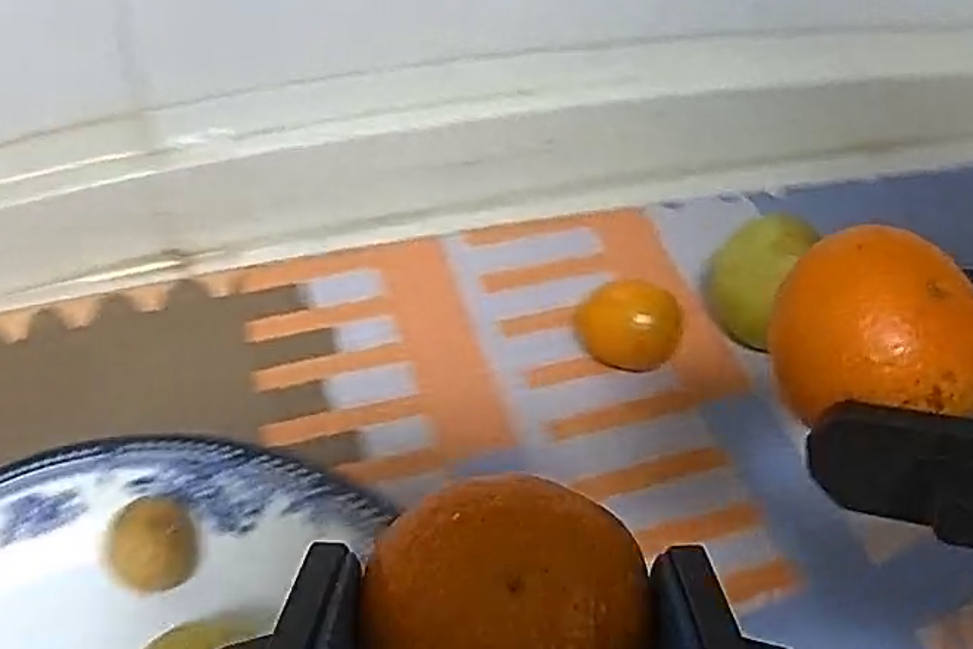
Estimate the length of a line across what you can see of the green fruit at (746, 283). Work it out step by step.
Real size ≈ 4.6 cm
Edges: (724, 330), (780, 214)
Apparent size = √((780 - 724)² + (330 - 214)²) = 129 px
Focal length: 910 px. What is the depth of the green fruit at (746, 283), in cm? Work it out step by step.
Distance from the camera = focal length · real size / apparent size = 910 · 4.6 / 129 = 32.4 cm
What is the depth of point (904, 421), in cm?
12.9
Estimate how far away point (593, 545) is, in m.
0.113
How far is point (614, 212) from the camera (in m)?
0.372
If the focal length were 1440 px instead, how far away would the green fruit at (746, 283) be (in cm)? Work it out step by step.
Distance from the camera = focal length · real size / apparent size = 1440 · 4.6 / 129 = 51.3 cm
